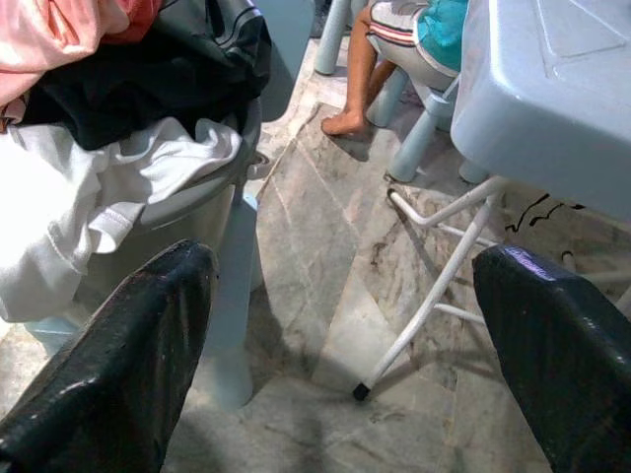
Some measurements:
The image puts the table leg @ [424, 306] at a depth of 0.770 m.
Measured from the camera, the spot at [379, 181] sits behind the spot at [621, 196] by 0.919 m.
The straight-line distance between the table leg @ [424, 306] and the spot at [379, 181] is 0.439 m.
Between the spot at [473, 417] and the spot at [227, 333], the lens is nearest to the spot at [227, 333].
For the spot at [434, 242] versus the spot at [160, 118], closer to the camera is the spot at [160, 118].
The segment joining the spot at [434, 108] and the spot at [473, 417] has a length of 0.700 m.
From the lens, the spot at [434, 108] is about 0.961 m away.
